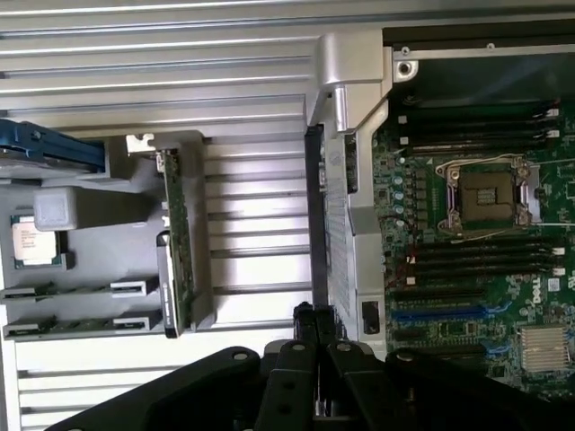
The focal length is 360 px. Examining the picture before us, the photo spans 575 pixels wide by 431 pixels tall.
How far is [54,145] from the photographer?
261 mm

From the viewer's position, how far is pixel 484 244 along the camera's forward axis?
1.164 feet

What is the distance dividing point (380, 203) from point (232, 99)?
18.7 cm

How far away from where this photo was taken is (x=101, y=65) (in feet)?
1.213

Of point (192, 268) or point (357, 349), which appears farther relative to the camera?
point (192, 268)

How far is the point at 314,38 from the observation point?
36.3 cm

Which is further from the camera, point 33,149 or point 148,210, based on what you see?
point 148,210

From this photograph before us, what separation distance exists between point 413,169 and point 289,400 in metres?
0.317

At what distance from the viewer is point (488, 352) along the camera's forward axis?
1.171 ft

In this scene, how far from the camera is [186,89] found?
369 millimetres

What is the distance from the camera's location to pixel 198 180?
1.206 ft

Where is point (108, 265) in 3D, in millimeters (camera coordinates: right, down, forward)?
(-186, 48, 365)

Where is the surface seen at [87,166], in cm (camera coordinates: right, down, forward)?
(-17.7, -4.7, 31.2)

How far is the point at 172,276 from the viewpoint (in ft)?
0.962

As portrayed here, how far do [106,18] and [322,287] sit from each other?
14.20 inches

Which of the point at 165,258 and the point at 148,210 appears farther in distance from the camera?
the point at 148,210

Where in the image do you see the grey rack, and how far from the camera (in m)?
(117, 251), 0.365 m

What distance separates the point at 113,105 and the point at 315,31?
0.739 feet
